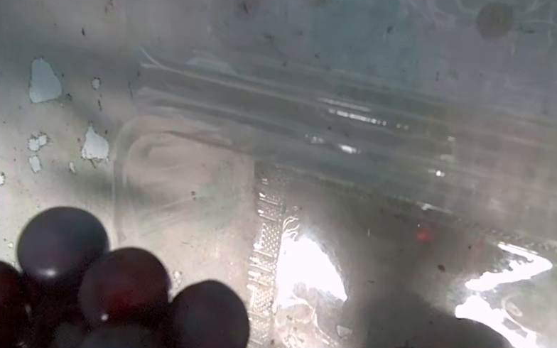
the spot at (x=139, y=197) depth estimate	20.8 cm
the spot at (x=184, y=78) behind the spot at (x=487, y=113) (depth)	4.6 cm
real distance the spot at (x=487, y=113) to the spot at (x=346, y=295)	7.6 cm
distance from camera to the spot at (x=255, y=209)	18.2 cm
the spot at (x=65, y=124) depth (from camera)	21.8 cm
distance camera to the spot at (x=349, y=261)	16.9 cm
